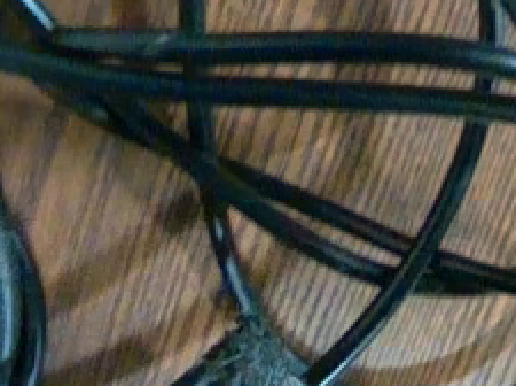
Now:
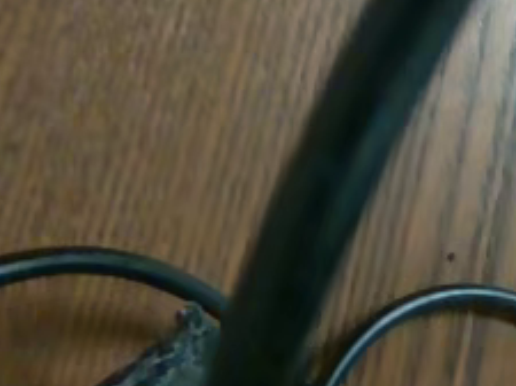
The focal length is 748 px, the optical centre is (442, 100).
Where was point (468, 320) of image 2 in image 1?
out of view
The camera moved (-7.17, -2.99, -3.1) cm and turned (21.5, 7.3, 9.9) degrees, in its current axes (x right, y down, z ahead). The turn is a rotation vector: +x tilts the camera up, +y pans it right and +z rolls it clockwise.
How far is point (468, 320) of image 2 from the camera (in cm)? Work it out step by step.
Same point in image 1: out of view, so can't triangulate
Depth by eye: about 13.0 cm
